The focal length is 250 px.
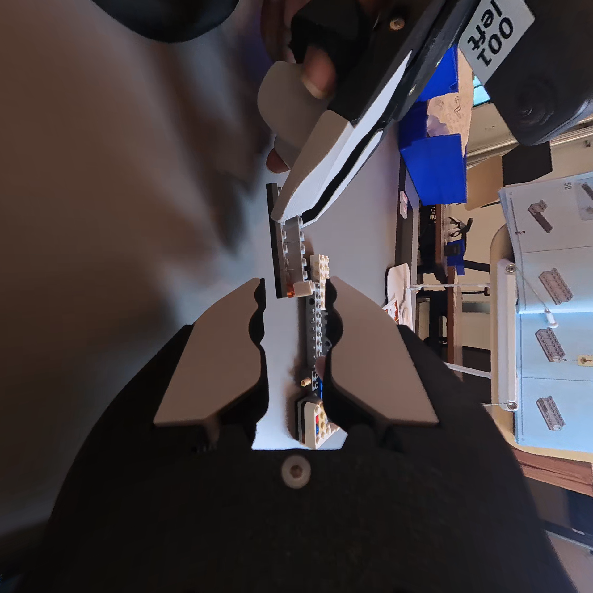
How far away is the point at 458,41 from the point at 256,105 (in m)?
0.129

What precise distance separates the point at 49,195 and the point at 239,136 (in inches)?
4.37

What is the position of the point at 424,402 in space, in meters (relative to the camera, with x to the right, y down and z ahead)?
(0.034, 0.028, 0.067)

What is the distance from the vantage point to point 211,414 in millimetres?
64

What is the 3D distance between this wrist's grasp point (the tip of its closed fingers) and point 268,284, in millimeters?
41

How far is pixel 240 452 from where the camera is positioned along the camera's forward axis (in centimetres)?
5.3

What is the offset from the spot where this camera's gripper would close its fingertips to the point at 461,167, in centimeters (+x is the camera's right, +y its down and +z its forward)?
(33.6, -25.5, 36.3)

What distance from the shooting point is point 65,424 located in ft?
0.298

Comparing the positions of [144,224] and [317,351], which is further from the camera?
[317,351]

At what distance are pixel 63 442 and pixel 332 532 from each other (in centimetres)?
10.3

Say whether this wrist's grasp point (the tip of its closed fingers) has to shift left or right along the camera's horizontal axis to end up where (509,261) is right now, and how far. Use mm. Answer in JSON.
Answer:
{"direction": "right", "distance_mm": 294}

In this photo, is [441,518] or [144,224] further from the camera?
[144,224]

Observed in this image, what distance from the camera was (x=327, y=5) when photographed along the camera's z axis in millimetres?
100

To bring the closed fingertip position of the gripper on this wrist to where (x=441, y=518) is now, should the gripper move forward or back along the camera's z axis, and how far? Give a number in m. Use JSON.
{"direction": "back", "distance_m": 0.101}

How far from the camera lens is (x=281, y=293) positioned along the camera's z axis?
143 mm

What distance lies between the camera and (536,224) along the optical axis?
0.332 metres

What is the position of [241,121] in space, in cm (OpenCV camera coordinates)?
(-3.6, -11.4, 16.2)

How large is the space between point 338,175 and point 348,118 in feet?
0.166

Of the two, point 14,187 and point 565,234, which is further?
point 565,234

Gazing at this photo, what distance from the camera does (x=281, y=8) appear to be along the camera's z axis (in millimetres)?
132

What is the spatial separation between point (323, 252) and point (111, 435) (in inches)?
8.42

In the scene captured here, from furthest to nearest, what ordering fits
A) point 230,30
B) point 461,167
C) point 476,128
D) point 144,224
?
1. point 476,128
2. point 461,167
3. point 230,30
4. point 144,224

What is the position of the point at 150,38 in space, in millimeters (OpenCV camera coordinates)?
(-69, -121, 117)

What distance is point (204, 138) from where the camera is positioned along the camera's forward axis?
14.0 centimetres

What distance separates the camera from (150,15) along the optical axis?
108mm

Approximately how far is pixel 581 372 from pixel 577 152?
5.416 meters

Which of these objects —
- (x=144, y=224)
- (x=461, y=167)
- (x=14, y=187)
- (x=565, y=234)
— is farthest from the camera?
(x=461, y=167)
